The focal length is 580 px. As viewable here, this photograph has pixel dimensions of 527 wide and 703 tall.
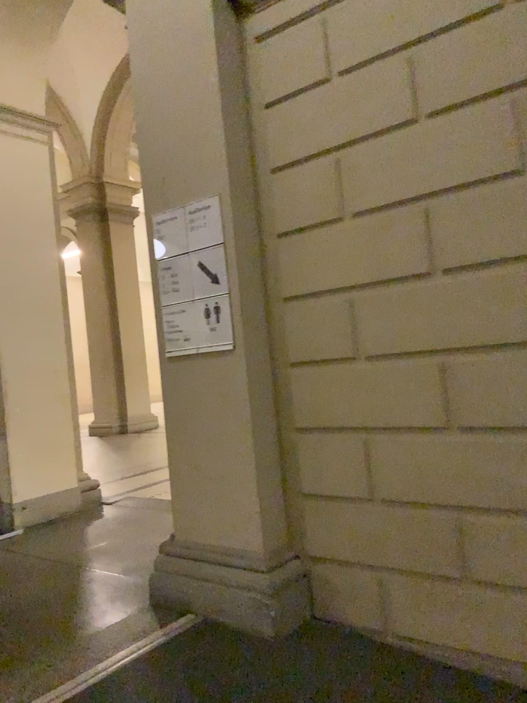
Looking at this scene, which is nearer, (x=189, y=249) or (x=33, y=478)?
(x=189, y=249)

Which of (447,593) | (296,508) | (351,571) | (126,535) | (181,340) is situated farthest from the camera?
(126,535)

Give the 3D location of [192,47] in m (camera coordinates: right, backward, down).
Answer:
(-0.31, -2.60, -1.32)

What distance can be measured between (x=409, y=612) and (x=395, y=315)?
3.72ft

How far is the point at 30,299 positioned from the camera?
4.58 meters

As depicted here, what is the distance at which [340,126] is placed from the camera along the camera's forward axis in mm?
2334

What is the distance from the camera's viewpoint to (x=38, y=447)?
4.52m

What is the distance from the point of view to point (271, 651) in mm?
2244

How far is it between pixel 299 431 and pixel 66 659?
127 centimetres

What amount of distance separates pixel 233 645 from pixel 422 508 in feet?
3.01

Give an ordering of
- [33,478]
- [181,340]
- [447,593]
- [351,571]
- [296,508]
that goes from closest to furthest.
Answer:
[447,593] → [351,571] → [296,508] → [181,340] → [33,478]

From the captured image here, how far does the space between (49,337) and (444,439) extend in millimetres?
3424

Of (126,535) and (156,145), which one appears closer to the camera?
(156,145)

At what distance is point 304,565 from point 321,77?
2.04 metres

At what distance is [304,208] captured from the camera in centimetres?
245

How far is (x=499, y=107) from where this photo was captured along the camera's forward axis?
1957mm

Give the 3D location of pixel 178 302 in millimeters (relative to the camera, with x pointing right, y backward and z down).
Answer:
(-388, -2699, -193)

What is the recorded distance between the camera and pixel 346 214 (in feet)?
7.66

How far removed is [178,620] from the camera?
97.5 inches

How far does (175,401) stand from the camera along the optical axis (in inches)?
107

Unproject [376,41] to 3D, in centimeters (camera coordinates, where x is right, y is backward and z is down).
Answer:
(43, -223, -115)

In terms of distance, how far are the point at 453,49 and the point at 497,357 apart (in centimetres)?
109

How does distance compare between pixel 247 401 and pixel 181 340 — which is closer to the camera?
pixel 247 401
